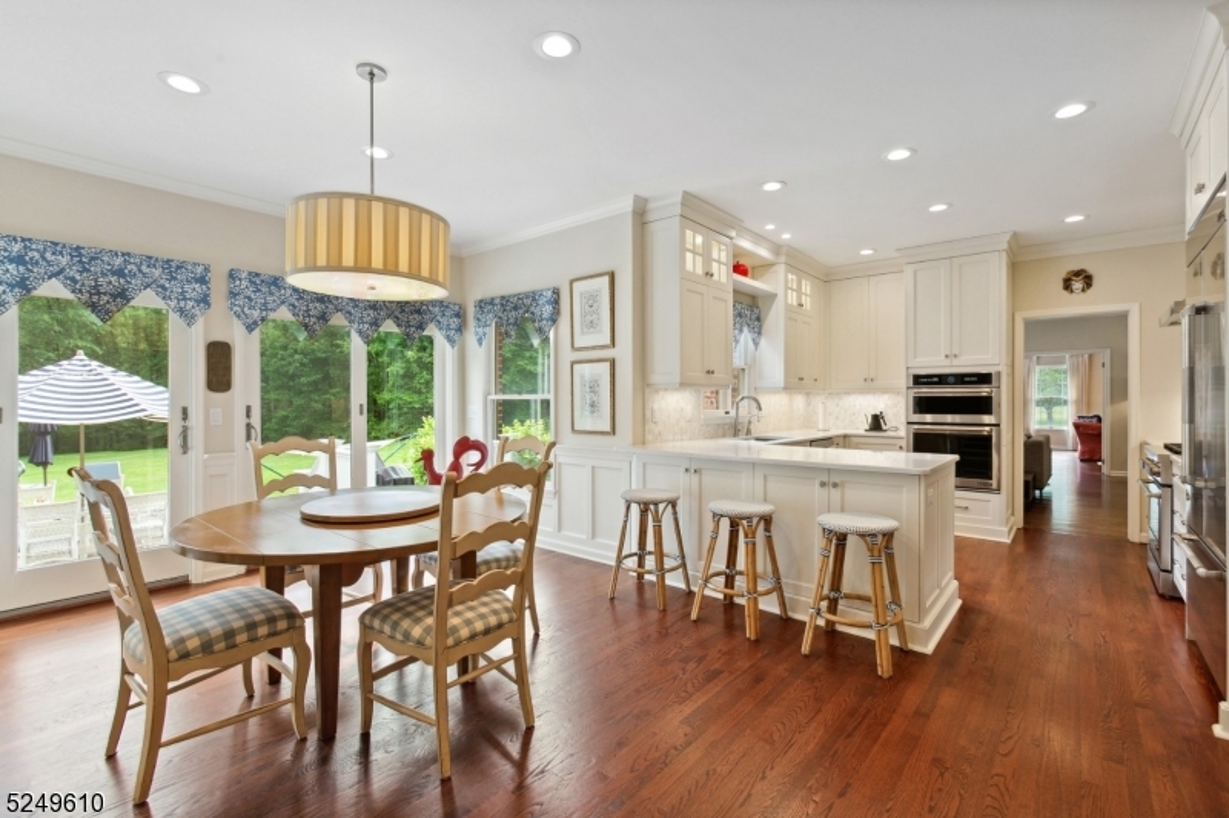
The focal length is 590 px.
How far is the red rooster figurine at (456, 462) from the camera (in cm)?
259.8
